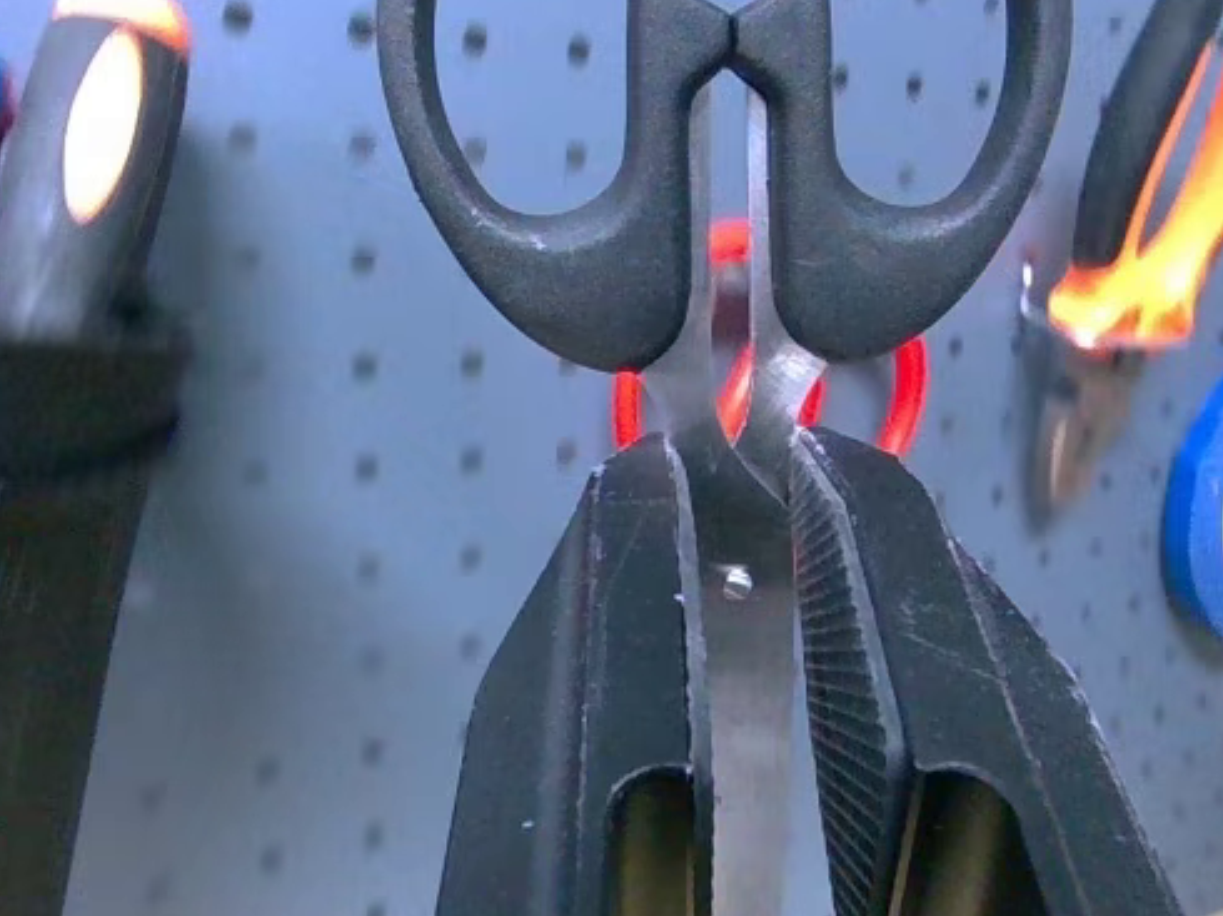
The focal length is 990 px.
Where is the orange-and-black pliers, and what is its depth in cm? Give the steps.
Location: (1126, 295)
Edges: (1078, 205), (1214, 255)
Apparent span = sqrt((1214 - 1078)**2 + (255 - 205)**2) = 145 px
True span ~ 4.0 cm
Distance from the camera = focal length * true span / apparent span = 990 * 4.0 / 145 = 27.3 cm
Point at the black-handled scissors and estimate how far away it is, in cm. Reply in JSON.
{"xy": [637, 687], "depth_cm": 6.3}
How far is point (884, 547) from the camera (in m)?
0.076
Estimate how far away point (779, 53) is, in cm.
9.1
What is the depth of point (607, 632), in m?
0.067
